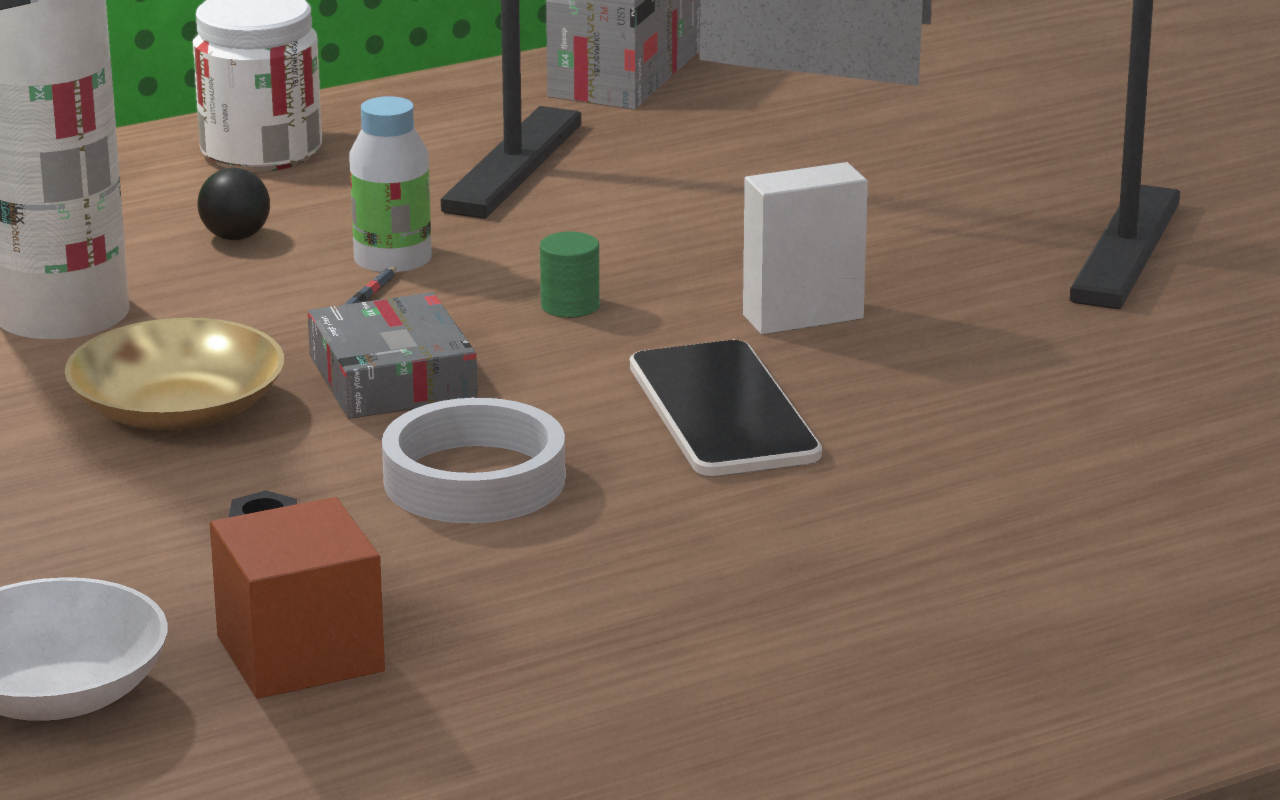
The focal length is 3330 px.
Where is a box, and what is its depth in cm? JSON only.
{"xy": [804, 247], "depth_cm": 183.8}
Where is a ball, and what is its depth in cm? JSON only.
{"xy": [233, 203], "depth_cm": 194.6}
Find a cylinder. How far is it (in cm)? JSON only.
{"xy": [569, 274], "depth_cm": 186.2}
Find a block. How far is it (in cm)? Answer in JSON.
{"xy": [297, 596], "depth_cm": 149.4}
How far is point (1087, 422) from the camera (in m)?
1.756
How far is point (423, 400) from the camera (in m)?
1.771
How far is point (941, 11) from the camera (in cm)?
232.8
